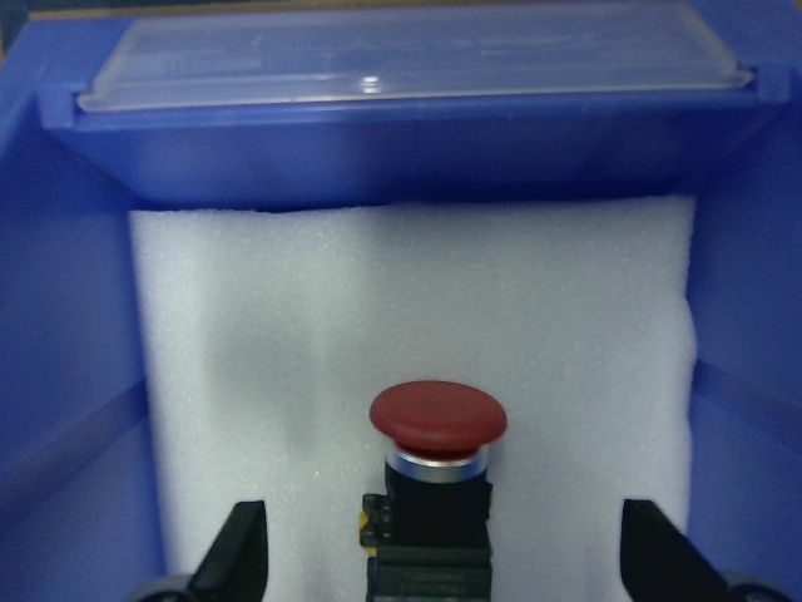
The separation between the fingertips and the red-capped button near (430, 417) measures 1.1 inches.
